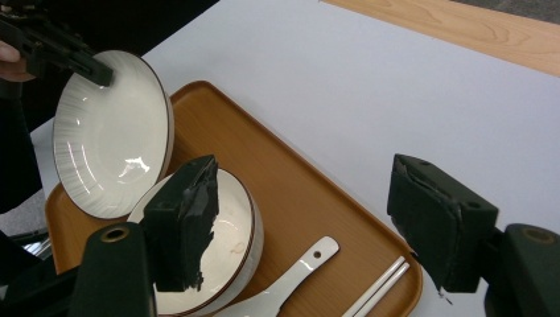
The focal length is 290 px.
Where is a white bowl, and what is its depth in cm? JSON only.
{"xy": [114, 120], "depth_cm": 33.8}
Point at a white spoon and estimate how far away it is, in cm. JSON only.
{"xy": [324, 250], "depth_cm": 23.4}
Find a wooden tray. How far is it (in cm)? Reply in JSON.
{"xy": [309, 211], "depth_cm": 26.4}
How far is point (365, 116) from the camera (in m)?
0.309
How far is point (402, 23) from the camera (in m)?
0.404
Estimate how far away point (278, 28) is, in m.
0.447
